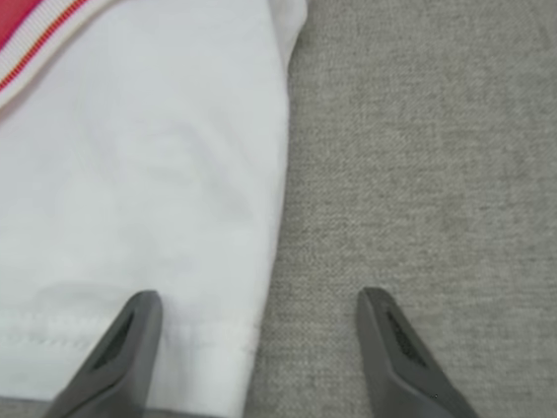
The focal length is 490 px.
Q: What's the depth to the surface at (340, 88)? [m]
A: roughly 0.129 m
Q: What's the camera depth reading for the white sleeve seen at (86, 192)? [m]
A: roughly 0.112 m
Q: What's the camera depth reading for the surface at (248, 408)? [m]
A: roughly 0.091 m
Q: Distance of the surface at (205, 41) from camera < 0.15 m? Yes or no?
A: yes
